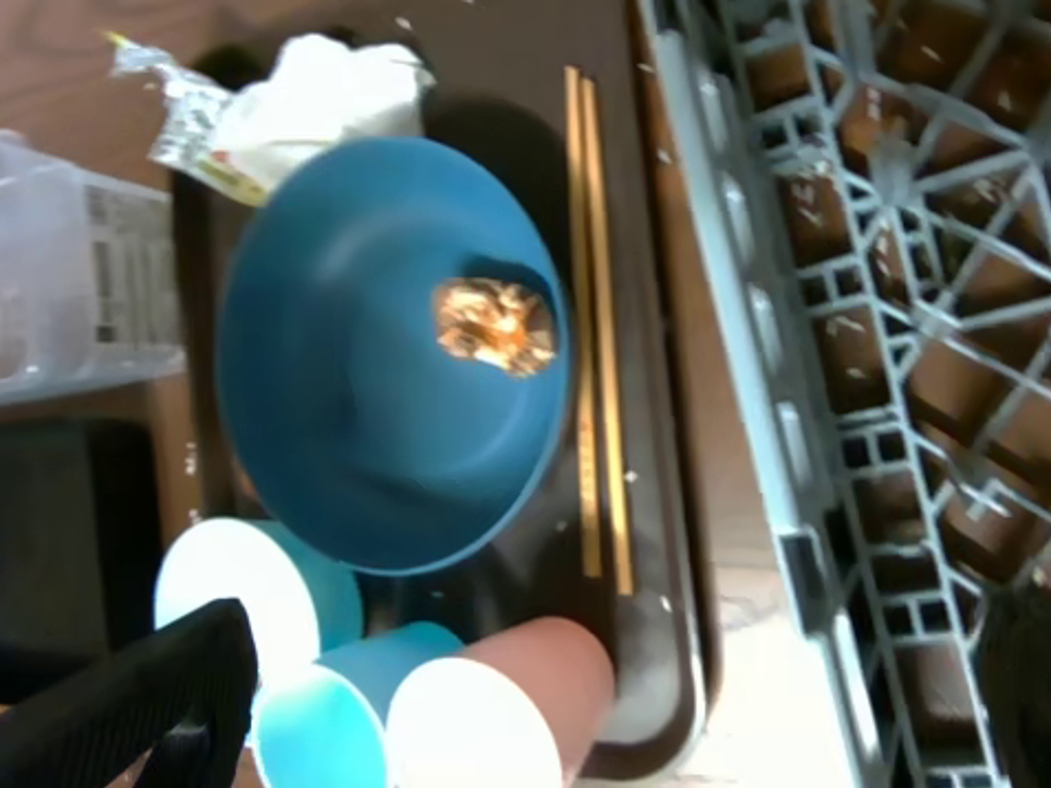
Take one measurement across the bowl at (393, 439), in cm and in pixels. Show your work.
Physical span ≈ 19.9 cm
Opposite edges: (394, 139), (394, 573)
Span in pixels = 573 - 139 = 434 px
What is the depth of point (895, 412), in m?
0.276
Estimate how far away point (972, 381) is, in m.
0.275
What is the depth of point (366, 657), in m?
0.321
